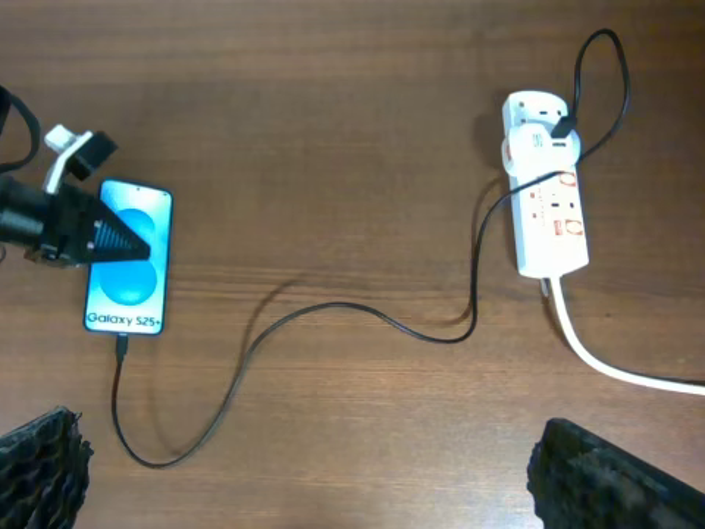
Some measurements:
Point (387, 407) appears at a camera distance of 47.3 centimetres.
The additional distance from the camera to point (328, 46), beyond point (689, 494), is 52.3 centimetres.
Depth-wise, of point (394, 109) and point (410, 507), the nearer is point (410, 507).
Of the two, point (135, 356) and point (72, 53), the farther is point (72, 53).
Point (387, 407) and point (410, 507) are 9.2 centimetres apart.
